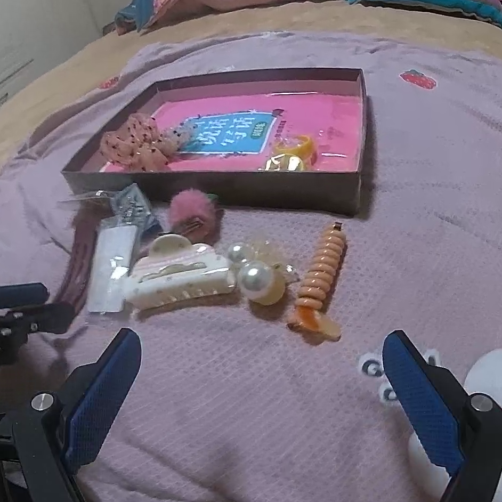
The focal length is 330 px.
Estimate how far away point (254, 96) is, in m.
0.413
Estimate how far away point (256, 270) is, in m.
0.198
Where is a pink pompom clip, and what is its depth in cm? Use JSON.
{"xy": [191, 207], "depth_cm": 23.4}
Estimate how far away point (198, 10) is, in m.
1.112
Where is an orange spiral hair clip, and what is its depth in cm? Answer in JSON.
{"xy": [316, 286], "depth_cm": 20.1}
